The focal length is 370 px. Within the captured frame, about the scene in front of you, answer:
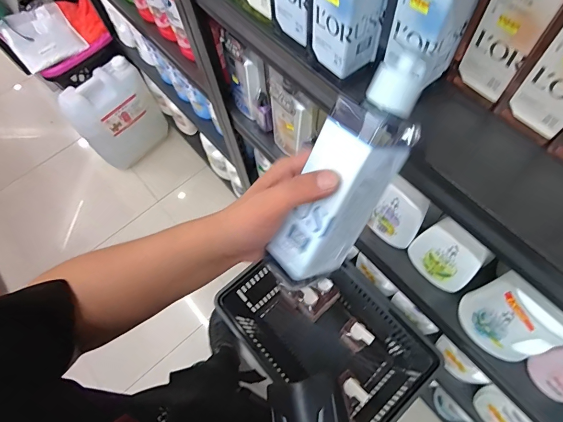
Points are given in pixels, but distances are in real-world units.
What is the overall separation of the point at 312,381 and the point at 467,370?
2.275 feet

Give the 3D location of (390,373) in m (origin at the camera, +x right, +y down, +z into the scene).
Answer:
(0.304, 0.450, 1.027)

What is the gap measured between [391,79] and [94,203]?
209.9cm

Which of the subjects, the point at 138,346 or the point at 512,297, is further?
the point at 138,346

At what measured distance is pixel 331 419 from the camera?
11.51 inches

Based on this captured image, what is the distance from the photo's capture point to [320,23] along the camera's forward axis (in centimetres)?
39.8

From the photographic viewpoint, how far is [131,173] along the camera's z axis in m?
1.97

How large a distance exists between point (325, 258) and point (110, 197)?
1.98 meters

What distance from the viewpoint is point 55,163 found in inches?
79.16

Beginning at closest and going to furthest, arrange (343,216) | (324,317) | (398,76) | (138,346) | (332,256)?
(398,76)
(343,216)
(332,256)
(324,317)
(138,346)

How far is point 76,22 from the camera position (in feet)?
5.37

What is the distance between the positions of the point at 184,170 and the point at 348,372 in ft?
4.59

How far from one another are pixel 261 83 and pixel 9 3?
1.58 metres

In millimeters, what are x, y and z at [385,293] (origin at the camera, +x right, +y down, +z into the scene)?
(271, 214, 952)

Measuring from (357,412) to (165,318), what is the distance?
35.72 inches

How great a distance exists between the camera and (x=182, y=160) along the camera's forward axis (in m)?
1.95

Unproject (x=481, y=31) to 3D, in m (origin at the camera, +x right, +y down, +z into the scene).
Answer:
(0.204, -0.184, 0.366)

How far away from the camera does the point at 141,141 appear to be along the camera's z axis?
1.85 metres

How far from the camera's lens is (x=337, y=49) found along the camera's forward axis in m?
0.40

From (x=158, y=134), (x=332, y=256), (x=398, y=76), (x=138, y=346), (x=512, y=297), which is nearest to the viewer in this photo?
(x=398, y=76)

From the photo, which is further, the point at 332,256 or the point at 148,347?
the point at 148,347

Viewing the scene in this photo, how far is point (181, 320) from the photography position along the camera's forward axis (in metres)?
1.58
